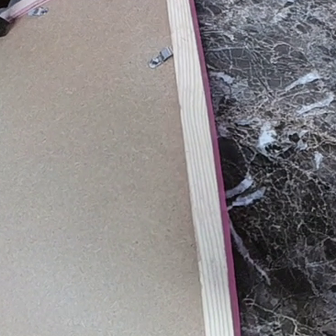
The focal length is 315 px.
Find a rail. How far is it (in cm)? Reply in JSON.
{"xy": [199, 190], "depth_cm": 16.2}
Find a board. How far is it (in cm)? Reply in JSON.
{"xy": [52, 199], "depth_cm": 19.5}
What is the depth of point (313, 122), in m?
0.158
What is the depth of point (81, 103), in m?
0.198
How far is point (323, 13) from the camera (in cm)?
15.9
